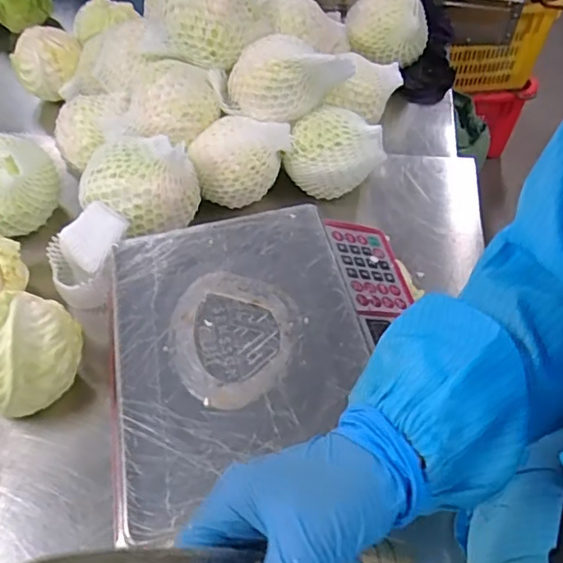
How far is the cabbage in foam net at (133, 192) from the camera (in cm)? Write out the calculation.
Edge pixels: (79, 187), (200, 187)
Real size: about 14.5 cm
Size in pixels = 200 - 79 = 121 px
Focal length: about 550 px
Distance = focal length * real size / size in pixels = 550 * 14.5 / 121 = 65.9 cm
